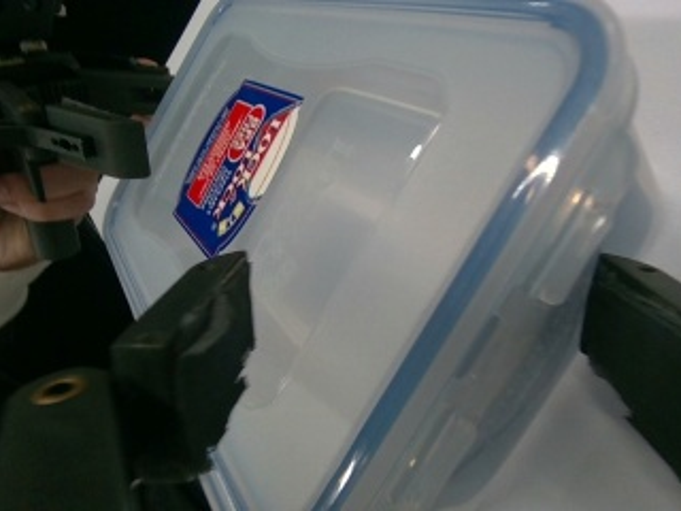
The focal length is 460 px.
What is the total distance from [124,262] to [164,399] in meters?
0.13

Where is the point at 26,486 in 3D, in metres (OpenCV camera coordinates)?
(-0.034, 0.025, 0.054)

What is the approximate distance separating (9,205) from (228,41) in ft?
0.54

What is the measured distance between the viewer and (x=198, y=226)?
145 millimetres

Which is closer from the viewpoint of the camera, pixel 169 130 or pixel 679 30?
pixel 679 30

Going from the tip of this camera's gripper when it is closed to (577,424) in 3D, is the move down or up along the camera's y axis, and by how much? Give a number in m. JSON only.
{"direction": "down", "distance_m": 0.039}

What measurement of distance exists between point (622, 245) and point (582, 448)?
5.6 centimetres

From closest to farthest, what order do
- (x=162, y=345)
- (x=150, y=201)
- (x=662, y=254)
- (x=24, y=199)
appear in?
1. (x=162, y=345)
2. (x=662, y=254)
3. (x=150, y=201)
4. (x=24, y=199)

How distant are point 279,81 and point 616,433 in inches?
5.29

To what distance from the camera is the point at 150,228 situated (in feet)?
0.57

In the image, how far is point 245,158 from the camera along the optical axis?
138 millimetres

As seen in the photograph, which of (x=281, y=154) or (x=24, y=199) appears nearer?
(x=281, y=154)

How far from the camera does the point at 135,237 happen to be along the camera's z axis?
0.598ft

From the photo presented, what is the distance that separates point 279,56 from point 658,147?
0.12 metres

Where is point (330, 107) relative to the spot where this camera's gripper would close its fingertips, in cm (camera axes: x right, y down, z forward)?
(-2.0, -4.4, 0.6)

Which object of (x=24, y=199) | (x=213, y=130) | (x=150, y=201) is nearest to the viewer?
(x=213, y=130)

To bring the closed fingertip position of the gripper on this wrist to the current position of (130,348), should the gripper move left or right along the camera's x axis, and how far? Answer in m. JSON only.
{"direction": "left", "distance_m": 0.048}

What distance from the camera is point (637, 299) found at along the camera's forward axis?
7.3 cm

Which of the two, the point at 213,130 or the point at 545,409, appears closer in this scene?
the point at 545,409

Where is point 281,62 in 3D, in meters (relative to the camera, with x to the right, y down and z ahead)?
(-0.018, -0.060, 0.145)

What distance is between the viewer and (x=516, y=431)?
126mm

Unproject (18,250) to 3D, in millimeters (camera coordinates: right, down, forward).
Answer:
(-195, -3, 296)

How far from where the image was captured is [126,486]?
0.05m

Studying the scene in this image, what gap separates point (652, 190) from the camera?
0.12m

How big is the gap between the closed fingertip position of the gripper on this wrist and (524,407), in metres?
0.05

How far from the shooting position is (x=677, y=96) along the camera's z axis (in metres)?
0.12

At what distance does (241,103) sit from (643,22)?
131 mm
